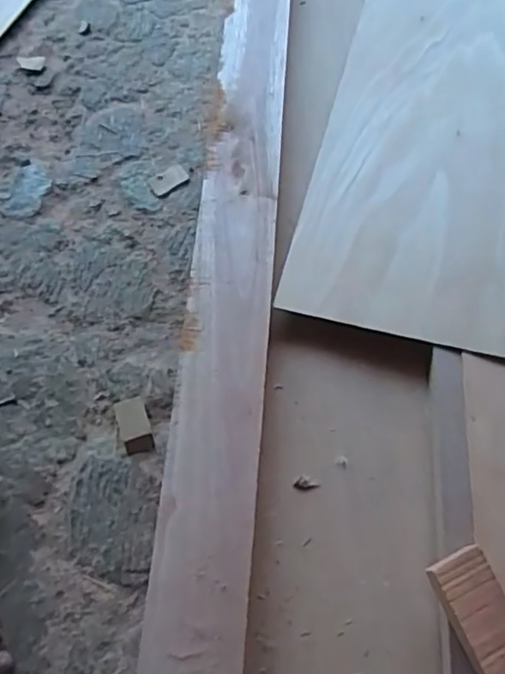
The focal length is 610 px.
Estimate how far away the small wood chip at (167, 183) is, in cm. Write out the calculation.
Edges: (152, 193), (187, 169)
Actual span ≈ 5.3 cm
Span in pixels = sqrt((187 - 152)^2 + (193 - 169)^2) = 42 px
Depth = focal length * actual span / span in pixels = 610 * 5.3 / 42 = 77.0 cm
